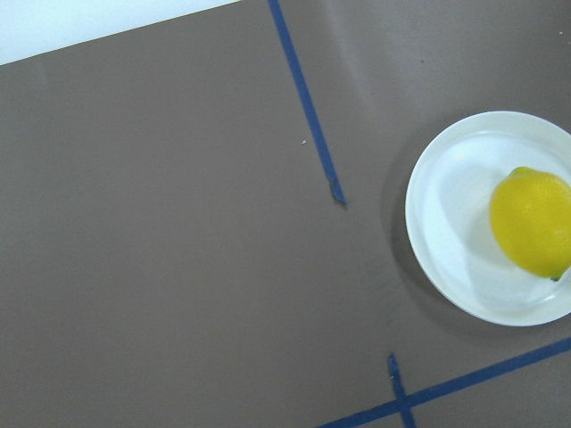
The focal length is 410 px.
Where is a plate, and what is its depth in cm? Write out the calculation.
Pixel: (457, 174)
Endpoints: (488, 112), (488, 320)
Size in the image = 320 − 112 = 208 px
True size ≈ 18.5 cm
Depth = focal length × true size ÷ size in the image = 410 × 18.5 ÷ 208 = 36.5 cm
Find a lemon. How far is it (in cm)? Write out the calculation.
Pixel: (530, 202)
Endpoints: (529, 168), (529, 271)
Size in the image = 271 − 168 = 103 px
True size ≈ 8.4 cm
Depth = focal length × true size ÷ size in the image = 410 × 8.4 ÷ 103 = 33.4 cm
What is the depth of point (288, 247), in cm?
36.7
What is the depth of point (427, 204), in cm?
36.9
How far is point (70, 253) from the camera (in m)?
0.36
